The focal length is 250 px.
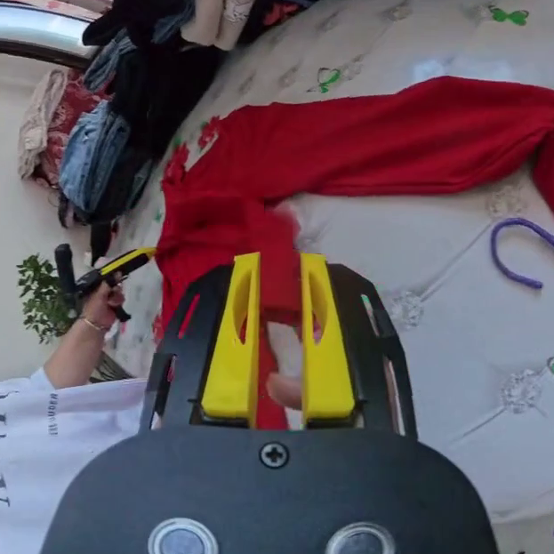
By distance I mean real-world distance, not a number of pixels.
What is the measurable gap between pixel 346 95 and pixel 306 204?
0.490 ft

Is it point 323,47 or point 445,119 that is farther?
point 323,47

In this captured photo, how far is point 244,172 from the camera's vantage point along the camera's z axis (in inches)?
13.93

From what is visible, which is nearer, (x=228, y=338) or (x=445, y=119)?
(x=228, y=338)

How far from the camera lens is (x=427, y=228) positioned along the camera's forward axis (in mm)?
189

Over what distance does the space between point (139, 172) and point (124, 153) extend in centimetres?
9.7

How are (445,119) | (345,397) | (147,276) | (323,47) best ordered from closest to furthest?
(345,397)
(445,119)
(323,47)
(147,276)

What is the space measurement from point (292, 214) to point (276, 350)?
0.163 meters

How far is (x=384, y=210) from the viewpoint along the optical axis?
0.217m

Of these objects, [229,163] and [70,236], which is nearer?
[229,163]

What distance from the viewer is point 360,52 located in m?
0.236

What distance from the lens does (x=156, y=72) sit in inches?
17.75

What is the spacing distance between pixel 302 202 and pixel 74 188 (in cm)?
80.2

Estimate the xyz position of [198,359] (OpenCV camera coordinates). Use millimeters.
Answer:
(-24, 26, 73)

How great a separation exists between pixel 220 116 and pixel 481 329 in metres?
0.561

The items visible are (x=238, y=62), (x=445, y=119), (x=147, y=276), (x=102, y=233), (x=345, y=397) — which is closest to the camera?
(x=345, y=397)

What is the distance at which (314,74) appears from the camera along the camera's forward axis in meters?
0.289

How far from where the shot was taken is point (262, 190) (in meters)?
0.316

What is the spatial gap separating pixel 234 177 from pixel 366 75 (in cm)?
24.5

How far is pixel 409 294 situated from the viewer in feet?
0.644

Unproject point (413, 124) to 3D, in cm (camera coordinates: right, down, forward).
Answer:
(12.9, -13.9, 18.5)

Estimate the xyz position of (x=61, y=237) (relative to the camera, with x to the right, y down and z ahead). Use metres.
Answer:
(-1.459, -0.245, 1.299)

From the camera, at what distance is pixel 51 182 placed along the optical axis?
1.124 meters
